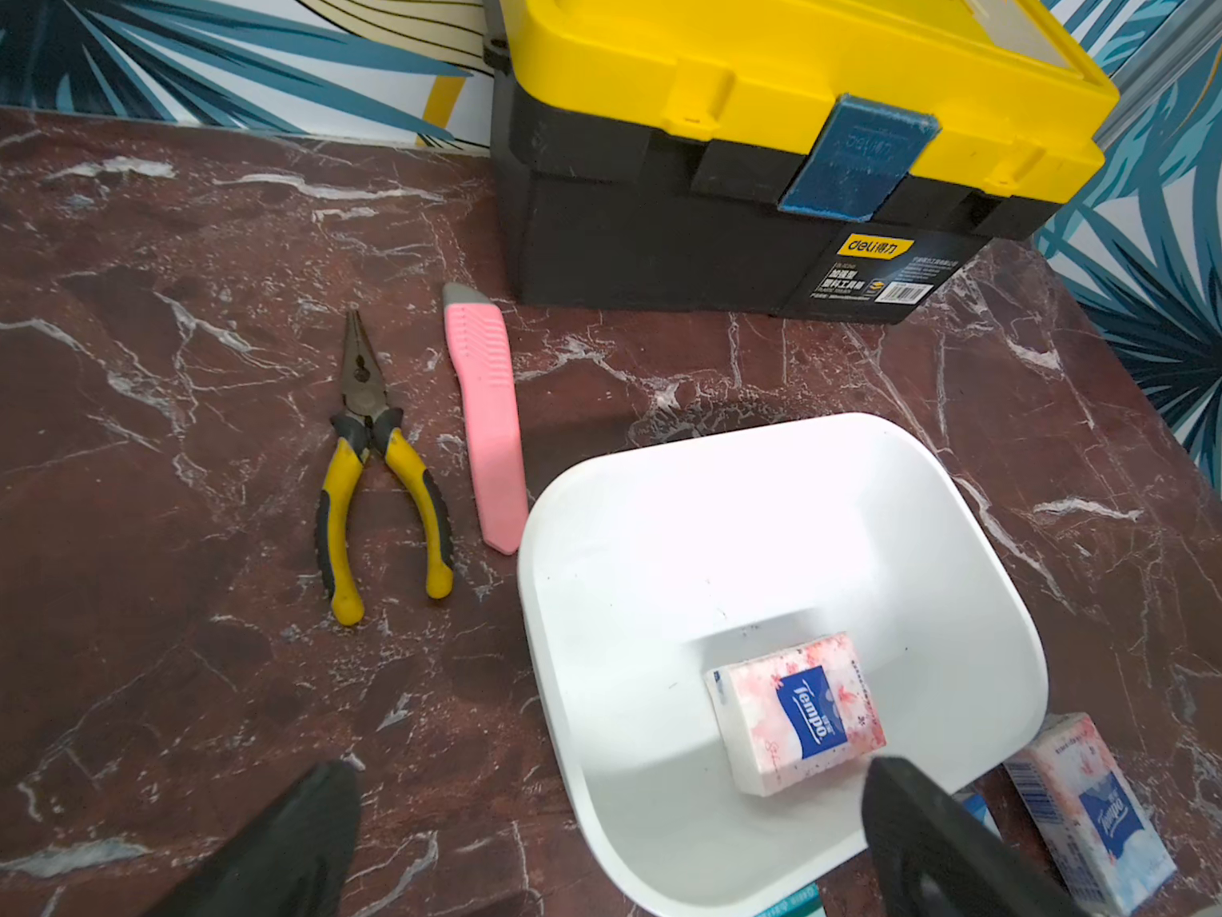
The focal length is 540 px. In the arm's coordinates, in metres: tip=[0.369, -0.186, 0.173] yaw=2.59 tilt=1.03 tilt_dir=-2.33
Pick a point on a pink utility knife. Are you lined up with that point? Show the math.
Pink utility knife: pixel (486, 422)
Spot straight below the gripper: (490, 801)
Offset right in the image ≈ -0.021 m
Offset up in the image ≈ 0.166 m
Image right, in the arm's axes = (cos(yaw), sin(yaw)) = (cos(2.59), sin(2.59)) = (-0.852, 0.524)
Image up, in the arm's axes = (-sin(yaw), cos(yaw)) = (-0.524, -0.852)
Move = offset right · image right + offset up · image up = -0.021 · (-0.852, 0.524) + 0.166 · (-0.524, -0.852) = (-0.069, -0.152) m
Goal = tip + move = (0.369, -0.186) + (-0.069, -0.152) = (0.300, -0.338) m
Length of the move = √((-0.069)² + (-0.152)²) = 0.167 m
Lined up (within 0.02 m)? 0.167 ≥ 0.02, so no
